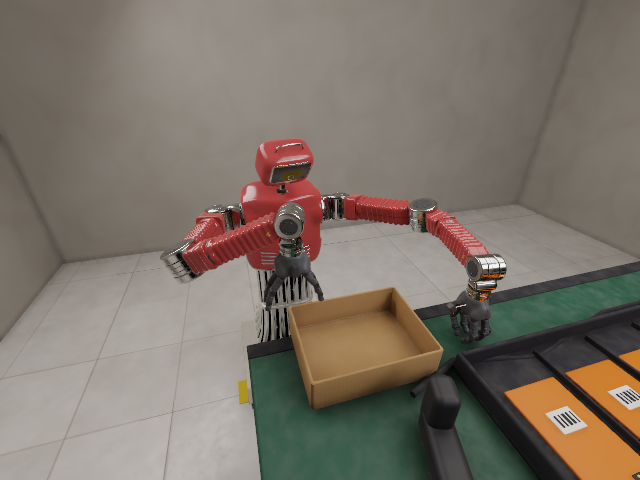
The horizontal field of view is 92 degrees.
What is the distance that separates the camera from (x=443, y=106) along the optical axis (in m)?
2.909

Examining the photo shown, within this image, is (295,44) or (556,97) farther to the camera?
(556,97)

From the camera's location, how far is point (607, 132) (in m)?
2.785

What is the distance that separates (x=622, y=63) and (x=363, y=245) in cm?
268.5

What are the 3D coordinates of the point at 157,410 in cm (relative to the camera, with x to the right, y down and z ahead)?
(-78.5, 82.4, 148.2)

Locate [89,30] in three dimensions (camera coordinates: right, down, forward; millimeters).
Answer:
(-1484, -1348, 1974)

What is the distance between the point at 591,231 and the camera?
302.1 centimetres

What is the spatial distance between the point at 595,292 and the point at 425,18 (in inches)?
96.15

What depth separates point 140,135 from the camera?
2.324 m

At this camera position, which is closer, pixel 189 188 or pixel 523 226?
pixel 189 188

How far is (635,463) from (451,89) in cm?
296.7

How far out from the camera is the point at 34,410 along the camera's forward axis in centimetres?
148.1

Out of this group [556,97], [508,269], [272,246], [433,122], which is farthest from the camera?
[556,97]

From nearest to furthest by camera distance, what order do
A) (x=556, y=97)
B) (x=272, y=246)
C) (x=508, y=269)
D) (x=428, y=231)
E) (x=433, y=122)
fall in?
(x=428, y=231) → (x=272, y=246) → (x=508, y=269) → (x=433, y=122) → (x=556, y=97)

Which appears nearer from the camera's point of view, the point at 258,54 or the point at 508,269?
the point at 258,54

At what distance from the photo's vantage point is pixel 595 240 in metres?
2.979

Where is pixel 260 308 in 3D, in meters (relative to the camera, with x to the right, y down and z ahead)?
(-0.293, 0.337, 1.511)

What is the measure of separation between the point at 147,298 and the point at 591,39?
4397 mm

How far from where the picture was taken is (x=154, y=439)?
1.366 meters

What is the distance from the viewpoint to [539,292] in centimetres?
109.9

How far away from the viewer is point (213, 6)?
2.093 metres

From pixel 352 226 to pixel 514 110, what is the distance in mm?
2039

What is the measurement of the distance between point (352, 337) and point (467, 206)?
3.205 meters
